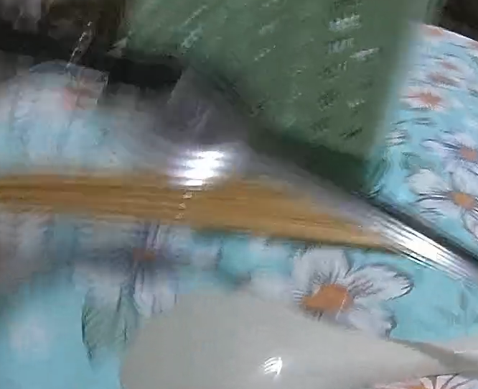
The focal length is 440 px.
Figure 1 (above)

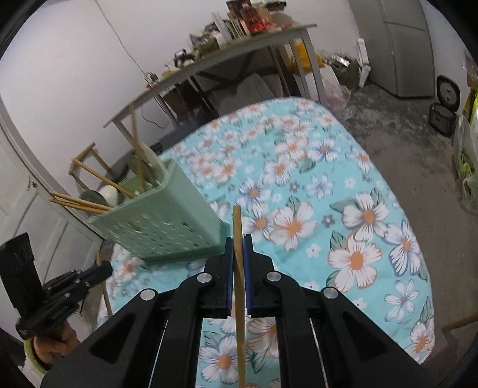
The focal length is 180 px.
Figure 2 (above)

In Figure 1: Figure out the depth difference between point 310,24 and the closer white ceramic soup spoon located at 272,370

69 mm

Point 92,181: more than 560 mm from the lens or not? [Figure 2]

Yes

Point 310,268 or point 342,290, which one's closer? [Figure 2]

Point 342,290

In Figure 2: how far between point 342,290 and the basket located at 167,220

216 mm

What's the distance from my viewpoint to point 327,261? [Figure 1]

195 mm

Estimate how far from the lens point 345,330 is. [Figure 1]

163 mm

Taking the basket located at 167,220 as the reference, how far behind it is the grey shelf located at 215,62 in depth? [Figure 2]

402 mm

